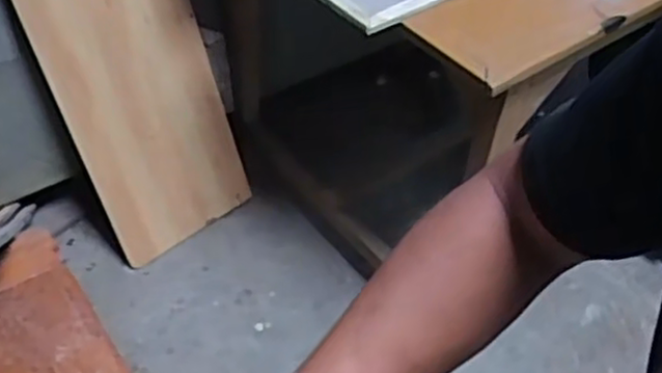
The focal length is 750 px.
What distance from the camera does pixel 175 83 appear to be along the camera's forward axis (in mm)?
1689

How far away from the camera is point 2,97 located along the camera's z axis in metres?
1.543

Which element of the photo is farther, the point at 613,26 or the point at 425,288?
the point at 613,26

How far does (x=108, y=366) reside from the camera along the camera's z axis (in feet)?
2.510

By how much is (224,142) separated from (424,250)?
4.422 feet

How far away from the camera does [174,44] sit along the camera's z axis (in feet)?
5.463

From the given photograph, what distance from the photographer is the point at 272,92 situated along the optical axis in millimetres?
2049

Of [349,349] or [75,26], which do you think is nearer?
[349,349]

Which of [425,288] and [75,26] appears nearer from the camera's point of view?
[425,288]

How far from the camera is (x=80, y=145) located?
163.7cm

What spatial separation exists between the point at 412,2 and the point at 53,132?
900 millimetres

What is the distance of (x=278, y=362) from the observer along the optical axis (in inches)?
64.30

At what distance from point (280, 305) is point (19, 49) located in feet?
2.581

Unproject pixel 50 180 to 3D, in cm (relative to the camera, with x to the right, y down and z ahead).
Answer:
(-65.0, -1.5, 172.1)

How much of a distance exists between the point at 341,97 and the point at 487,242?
5.663 feet

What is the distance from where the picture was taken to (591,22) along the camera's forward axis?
119.6 centimetres

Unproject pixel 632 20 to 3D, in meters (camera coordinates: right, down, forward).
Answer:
(0.488, -0.269, 1.222)

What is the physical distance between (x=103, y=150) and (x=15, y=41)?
29.9 cm

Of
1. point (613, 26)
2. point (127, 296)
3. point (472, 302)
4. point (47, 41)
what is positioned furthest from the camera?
point (127, 296)

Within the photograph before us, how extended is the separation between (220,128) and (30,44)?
466mm

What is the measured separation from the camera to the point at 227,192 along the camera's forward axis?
6.009ft

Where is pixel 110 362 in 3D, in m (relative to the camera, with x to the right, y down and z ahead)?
(-0.227, 0.180, 0.769)

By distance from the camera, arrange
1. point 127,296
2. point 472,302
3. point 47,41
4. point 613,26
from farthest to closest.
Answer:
point 127,296 > point 47,41 > point 613,26 > point 472,302
